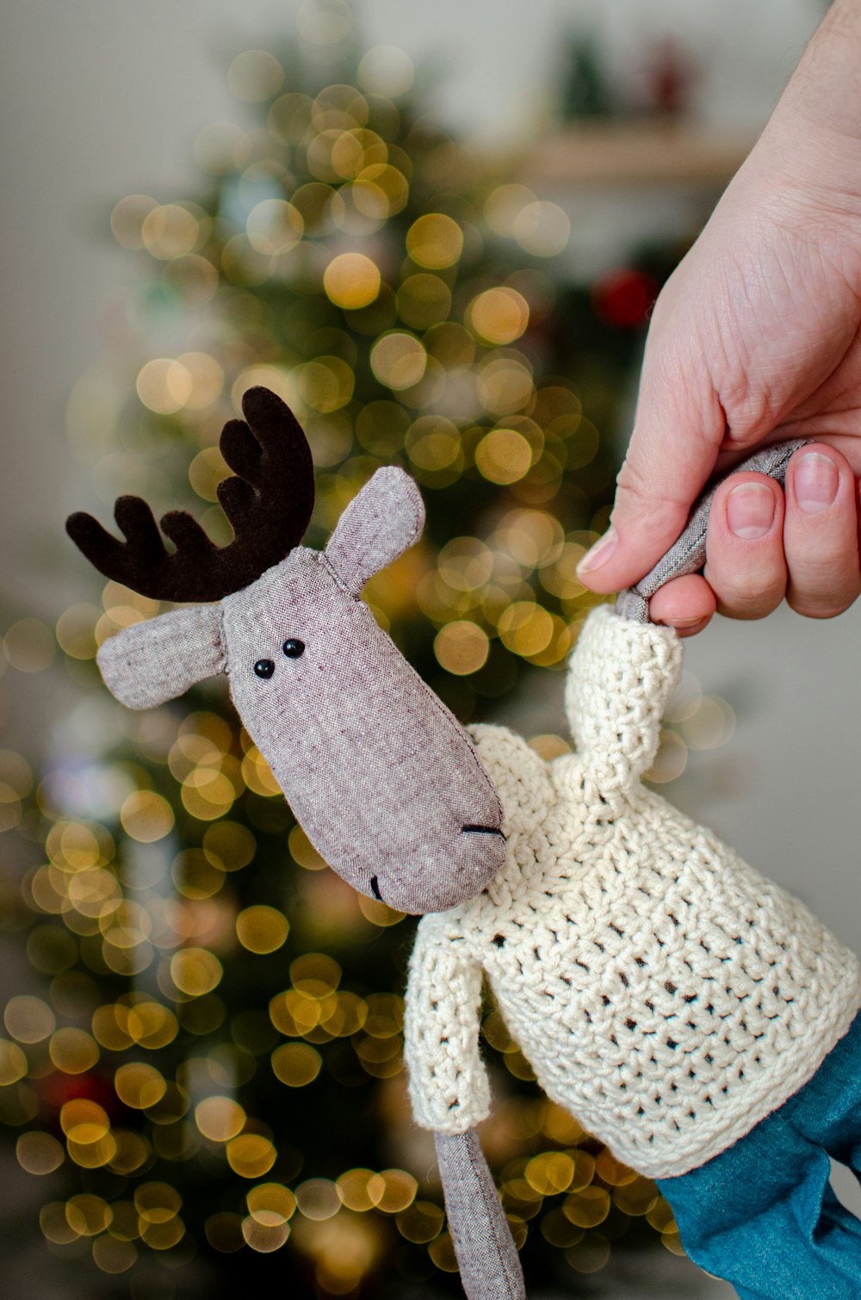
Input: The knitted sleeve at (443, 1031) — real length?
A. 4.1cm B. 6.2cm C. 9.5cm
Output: B
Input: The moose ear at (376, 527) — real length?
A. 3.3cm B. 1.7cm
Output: A
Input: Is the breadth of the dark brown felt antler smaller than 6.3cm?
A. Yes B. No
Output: A
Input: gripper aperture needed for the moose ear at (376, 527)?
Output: 1.9cm
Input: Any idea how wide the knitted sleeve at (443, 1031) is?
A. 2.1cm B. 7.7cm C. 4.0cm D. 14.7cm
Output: A
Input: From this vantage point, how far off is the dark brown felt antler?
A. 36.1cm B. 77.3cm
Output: A
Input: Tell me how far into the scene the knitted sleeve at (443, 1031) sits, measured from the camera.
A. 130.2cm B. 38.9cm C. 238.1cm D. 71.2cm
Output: B
